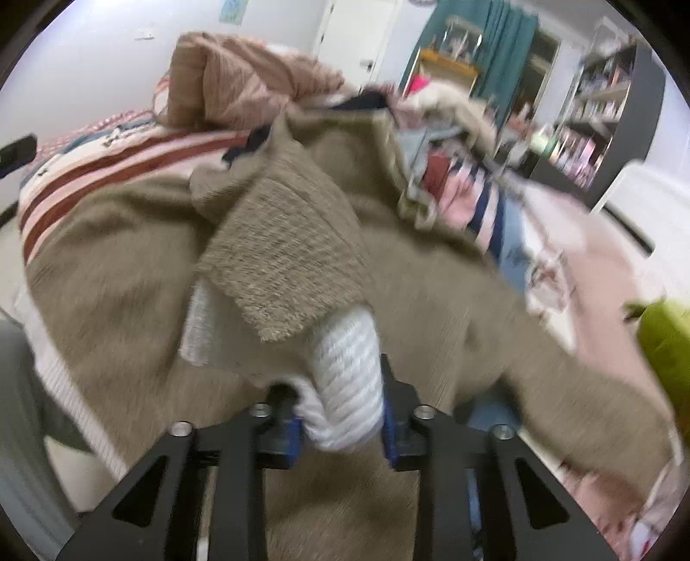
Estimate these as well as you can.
### What is the true 3D distance from the surface at (336,386) to the surface at (208,387)? No need to be exact.
I get 0.12 m.

### What is the true 3D distance from the surface at (307,476) to the surface at (325,237)? No need to be exact.
I get 0.13 m.

### What is the true 3D distance from the surface at (490,95) to the surface at (278,76)? No need to be exact.
I get 2.44 m.

### which one closer to camera, the surface at (325,237) or the surface at (307,476)?
Should be the surface at (325,237).

### From the viewpoint of this shot, is the surface at (208,387) under 0.4 m away? (yes/no)
Yes.

